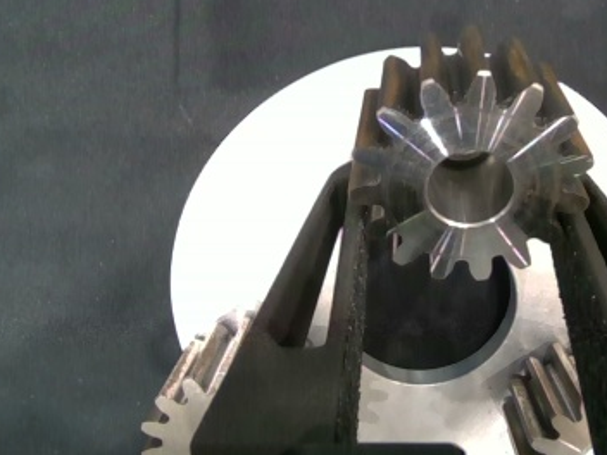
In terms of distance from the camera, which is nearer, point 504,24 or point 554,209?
point 554,209

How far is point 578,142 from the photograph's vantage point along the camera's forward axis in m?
0.092

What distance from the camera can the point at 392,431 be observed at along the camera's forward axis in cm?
16.5

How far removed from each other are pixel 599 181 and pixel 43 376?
16.9cm

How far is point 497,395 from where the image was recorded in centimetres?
15.6

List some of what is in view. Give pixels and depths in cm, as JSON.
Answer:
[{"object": "smaller gear", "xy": [473, 185], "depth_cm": 10.0}, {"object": "white disc", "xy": [249, 209], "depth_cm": 14.9}]

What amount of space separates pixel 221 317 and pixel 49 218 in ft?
0.178

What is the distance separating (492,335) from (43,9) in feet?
0.475

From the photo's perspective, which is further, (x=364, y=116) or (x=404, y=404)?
(x=404, y=404)

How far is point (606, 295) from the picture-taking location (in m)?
0.078

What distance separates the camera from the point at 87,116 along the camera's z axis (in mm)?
155

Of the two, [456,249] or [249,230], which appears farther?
[249,230]

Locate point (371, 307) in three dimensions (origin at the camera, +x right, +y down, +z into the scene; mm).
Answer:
(20, 23, 159)

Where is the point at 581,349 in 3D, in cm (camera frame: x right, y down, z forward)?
(4.6, 2.1, 8.8)

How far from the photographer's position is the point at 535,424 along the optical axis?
0.445ft

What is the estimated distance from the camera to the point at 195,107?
0.150 meters

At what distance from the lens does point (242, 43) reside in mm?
143

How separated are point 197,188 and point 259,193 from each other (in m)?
0.016
